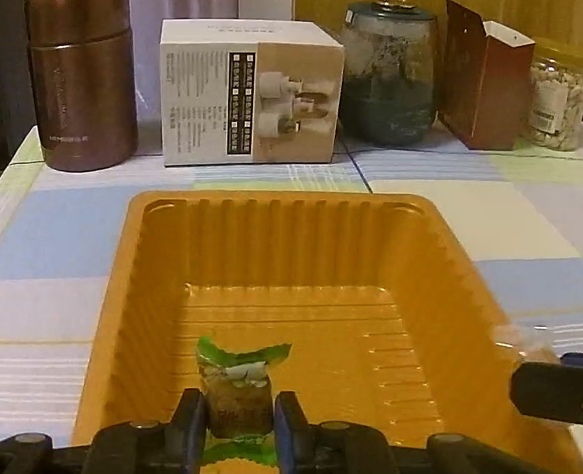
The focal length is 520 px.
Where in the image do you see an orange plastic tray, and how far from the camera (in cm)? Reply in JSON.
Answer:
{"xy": [459, 265], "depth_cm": 30.5}

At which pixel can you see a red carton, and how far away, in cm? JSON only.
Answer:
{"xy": [487, 77], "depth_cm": 56.1}

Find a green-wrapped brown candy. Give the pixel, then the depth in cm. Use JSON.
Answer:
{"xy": [239, 392], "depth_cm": 14.7}

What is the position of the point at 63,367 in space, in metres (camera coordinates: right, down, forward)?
(-0.139, 0.079, 0.289)

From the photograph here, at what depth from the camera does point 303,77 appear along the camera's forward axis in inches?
19.78

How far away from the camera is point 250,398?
0.147 m

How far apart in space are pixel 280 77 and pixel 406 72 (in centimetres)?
14.3

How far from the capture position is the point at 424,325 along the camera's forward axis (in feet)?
1.062

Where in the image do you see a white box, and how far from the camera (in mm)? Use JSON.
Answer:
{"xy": [250, 91], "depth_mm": 499}

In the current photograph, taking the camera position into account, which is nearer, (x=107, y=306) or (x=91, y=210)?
(x=107, y=306)

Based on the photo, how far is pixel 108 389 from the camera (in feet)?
0.663

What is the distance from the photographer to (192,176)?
51.2 centimetres

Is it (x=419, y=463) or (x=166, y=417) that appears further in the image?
(x=166, y=417)

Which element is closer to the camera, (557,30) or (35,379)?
(35,379)

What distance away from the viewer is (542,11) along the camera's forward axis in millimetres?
658

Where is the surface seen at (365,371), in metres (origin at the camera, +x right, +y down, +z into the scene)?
(0.047, 0.082, 0.311)

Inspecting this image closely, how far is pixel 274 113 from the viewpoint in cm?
51.7

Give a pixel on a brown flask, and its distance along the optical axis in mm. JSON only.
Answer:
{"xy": [82, 77], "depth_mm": 471}

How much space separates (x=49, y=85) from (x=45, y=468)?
47.6cm

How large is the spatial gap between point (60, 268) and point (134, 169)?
17.7 cm

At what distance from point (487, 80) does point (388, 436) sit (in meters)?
0.451

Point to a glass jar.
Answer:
[389,70]

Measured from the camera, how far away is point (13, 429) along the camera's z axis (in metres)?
0.244
